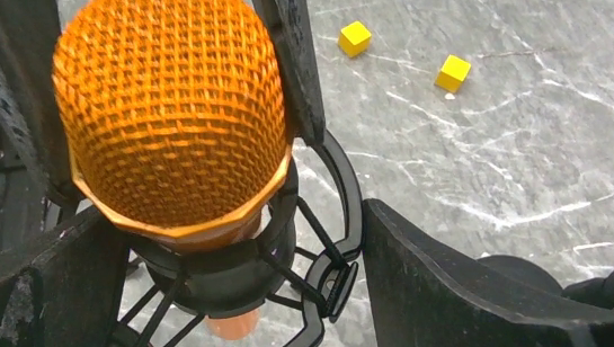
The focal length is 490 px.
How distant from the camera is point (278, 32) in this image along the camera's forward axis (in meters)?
0.095

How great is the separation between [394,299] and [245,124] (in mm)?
55

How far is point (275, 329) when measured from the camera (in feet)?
1.457

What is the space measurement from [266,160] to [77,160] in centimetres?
4.1

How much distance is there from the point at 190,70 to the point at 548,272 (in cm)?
48.4

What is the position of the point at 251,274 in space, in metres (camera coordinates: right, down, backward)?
(-0.015, 0.026, -0.130)

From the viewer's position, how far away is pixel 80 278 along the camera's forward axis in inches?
4.23

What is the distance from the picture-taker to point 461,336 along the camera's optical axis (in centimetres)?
7.8

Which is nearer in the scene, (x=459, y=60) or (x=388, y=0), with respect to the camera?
(x=459, y=60)

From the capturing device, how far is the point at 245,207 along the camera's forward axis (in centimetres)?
10.0

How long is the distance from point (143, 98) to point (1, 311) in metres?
0.041

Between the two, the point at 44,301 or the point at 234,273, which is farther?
the point at 234,273

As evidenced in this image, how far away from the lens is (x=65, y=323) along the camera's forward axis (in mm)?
100

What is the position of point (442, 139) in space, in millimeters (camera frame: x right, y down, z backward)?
(140, -37, -528)

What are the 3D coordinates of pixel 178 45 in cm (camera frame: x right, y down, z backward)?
(-2.2, -2.2, -8.2)

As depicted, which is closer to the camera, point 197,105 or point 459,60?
point 197,105

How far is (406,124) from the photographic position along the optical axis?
1.742 ft

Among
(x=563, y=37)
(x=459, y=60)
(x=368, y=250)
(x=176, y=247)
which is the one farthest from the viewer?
(x=563, y=37)

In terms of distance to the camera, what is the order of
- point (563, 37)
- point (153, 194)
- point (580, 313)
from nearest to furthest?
point (580, 313) < point (153, 194) < point (563, 37)

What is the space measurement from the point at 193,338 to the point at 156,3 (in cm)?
40.1

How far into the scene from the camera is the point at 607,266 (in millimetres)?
492

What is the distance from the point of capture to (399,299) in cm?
11.1

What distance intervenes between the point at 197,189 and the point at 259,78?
24 mm
